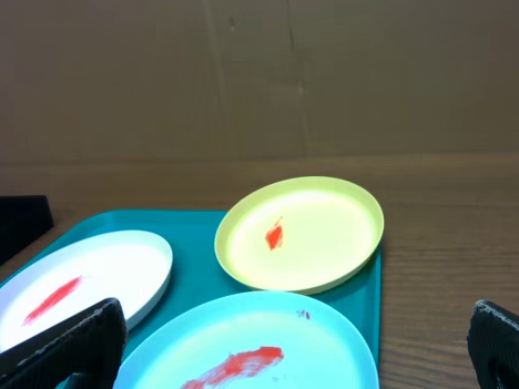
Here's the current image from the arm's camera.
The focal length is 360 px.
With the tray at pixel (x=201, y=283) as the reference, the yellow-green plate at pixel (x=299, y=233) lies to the right in the picture.
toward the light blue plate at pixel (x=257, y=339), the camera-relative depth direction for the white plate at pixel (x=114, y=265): closer
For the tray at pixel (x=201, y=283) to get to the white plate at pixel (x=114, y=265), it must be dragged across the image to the left.
